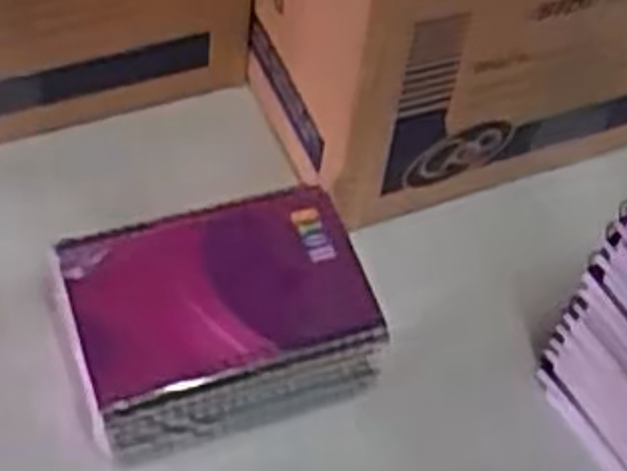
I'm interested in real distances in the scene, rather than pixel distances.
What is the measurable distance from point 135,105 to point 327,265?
16.1 cm

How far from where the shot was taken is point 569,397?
0.55 m

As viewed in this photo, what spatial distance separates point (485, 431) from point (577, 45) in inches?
7.37

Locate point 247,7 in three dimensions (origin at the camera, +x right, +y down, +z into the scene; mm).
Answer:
(-34, -118, 605)

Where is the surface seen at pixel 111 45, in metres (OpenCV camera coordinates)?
(-0.102, -0.096, 0.593)

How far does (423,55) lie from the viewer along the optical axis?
20.32 inches

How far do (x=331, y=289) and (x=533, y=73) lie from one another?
0.14m

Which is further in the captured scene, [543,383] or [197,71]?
[197,71]

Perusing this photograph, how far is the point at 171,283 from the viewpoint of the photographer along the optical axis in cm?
52.3

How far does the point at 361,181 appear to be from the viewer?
1.865 ft

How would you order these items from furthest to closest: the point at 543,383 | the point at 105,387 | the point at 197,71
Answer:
the point at 197,71
the point at 543,383
the point at 105,387

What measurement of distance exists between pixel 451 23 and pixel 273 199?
12.0 cm

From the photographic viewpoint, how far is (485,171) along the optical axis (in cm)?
61.7

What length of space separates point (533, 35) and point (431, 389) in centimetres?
17.2

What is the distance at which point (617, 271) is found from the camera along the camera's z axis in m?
0.49

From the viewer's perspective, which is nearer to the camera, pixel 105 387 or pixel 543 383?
pixel 105 387

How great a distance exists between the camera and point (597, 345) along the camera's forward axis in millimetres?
522

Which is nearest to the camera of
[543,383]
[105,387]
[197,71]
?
[105,387]

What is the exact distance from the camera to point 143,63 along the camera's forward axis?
0.61 m

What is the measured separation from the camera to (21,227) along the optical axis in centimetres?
58.5

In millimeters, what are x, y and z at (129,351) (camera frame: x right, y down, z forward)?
(-78, 49, 505)

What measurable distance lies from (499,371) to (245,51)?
0.22 m
